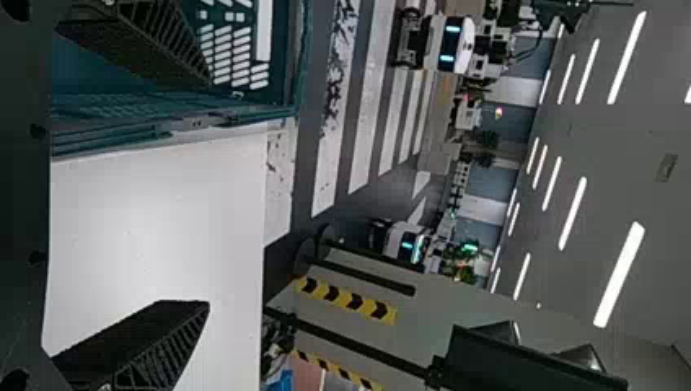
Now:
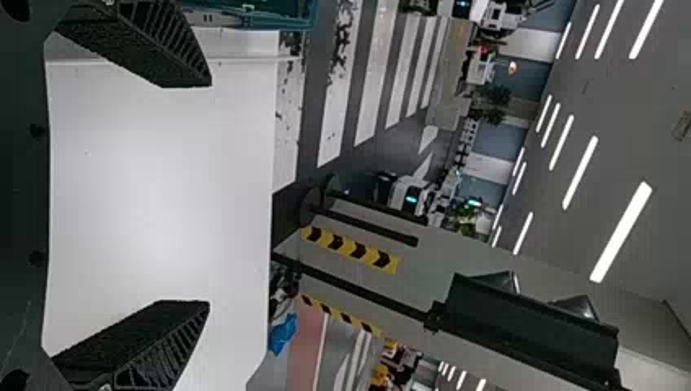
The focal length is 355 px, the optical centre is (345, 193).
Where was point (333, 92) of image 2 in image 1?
[325, 143]
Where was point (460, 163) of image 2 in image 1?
[454, 206]
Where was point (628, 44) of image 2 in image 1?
[605, 91]
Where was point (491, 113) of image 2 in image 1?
[481, 156]
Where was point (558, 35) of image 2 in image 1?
[539, 82]
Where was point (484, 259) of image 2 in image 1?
[483, 308]
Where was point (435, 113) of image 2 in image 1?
[427, 158]
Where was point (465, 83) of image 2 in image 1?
[454, 129]
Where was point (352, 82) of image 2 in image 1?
[344, 134]
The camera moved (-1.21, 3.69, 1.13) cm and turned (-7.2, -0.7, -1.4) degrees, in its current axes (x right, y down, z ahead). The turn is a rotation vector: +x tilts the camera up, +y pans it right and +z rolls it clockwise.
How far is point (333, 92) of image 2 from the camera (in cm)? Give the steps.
Same point in image 1: (325, 143)
Lens distortion: small
Without the rotation = (325, 143) rotated by (7.2, 0.7, 1.4) degrees = (331, 96)
Disparity in y = 96 - 92 = 4 px, too small to triangulate
Estimated depth: about 258.1 cm
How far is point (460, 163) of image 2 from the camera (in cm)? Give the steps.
Same point in image 1: (454, 206)
Lens distortion: small
Without the rotation = (454, 206) rotated by (7.2, 0.7, 1.4) degrees = (459, 164)
Disparity in x = 459 - 460 = -1 px, too small to triangulate
Estimated depth: about 1492.8 cm
